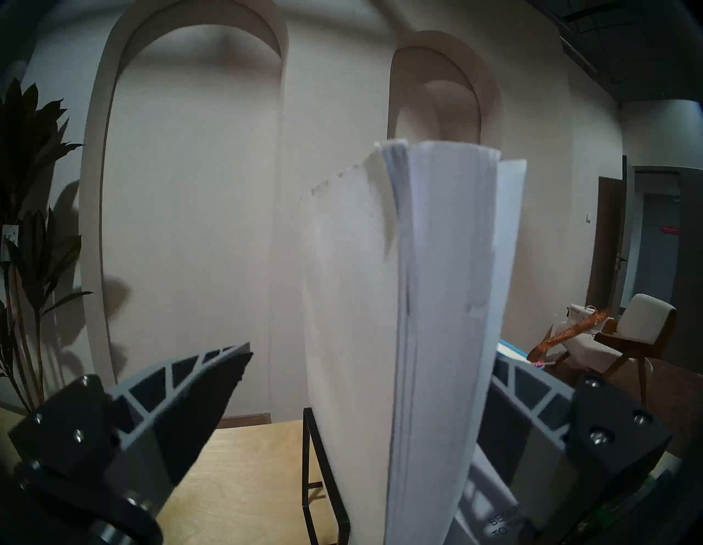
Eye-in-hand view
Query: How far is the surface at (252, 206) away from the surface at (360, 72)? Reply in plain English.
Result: Around 80.2cm, point to point.
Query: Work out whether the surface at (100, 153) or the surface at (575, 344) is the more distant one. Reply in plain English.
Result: My answer is the surface at (575, 344).
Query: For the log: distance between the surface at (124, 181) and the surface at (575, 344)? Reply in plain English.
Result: Somewhere around 282.5cm.
